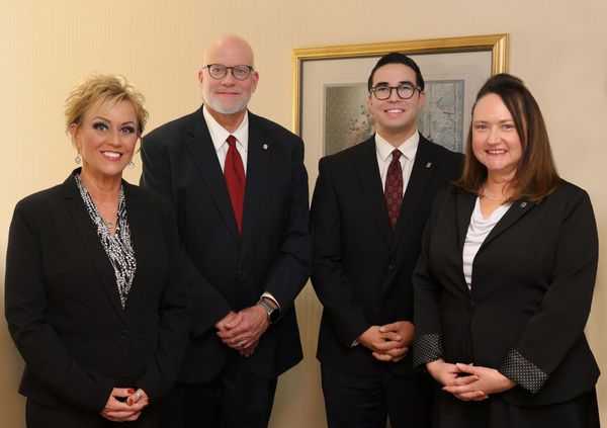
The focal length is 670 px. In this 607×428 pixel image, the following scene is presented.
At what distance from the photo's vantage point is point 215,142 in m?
2.67

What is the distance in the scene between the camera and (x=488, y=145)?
2207mm

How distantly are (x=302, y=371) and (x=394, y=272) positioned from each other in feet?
3.90

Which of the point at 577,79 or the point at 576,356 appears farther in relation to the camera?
the point at 577,79

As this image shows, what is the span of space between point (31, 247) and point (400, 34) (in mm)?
2019

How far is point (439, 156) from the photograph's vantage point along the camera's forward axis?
266 cm

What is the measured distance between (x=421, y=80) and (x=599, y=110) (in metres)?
0.84

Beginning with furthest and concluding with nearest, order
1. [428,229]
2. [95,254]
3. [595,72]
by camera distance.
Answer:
1. [595,72]
2. [428,229]
3. [95,254]

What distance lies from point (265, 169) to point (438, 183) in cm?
69

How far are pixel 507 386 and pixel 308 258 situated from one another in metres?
0.93

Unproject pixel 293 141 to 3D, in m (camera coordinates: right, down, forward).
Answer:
(-0.04, -0.30, 2.79)

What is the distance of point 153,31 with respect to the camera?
369 cm

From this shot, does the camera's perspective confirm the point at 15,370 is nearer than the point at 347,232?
Yes

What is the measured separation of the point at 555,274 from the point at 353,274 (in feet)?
2.72

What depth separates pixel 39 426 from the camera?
198 centimetres

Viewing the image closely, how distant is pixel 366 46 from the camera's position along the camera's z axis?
10.6 feet

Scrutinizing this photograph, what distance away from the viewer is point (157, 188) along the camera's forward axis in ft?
8.45

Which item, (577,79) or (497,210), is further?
(577,79)

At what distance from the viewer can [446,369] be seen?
2188 mm

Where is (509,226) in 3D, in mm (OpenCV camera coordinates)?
(655, 39, 2127)

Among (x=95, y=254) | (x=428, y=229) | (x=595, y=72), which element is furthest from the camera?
(x=595, y=72)

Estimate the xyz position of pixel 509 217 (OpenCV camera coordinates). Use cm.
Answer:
(66, 1, 214)

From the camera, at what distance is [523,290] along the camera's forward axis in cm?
210
